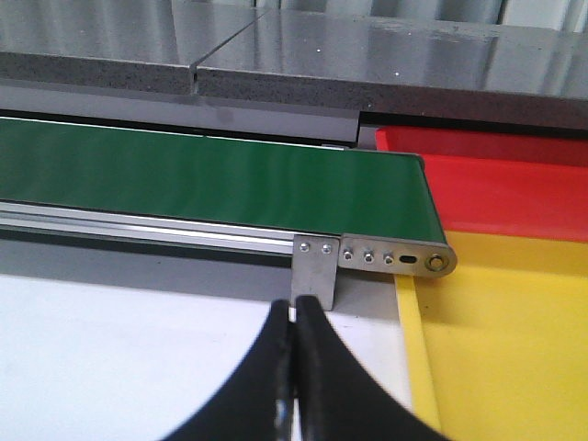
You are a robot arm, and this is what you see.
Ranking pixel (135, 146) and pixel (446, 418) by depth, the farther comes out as pixel (135, 146).
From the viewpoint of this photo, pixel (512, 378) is 0.305 metres away.
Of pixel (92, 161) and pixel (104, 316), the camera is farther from pixel (92, 161).
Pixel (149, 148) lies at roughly 0.431 metres from the camera.
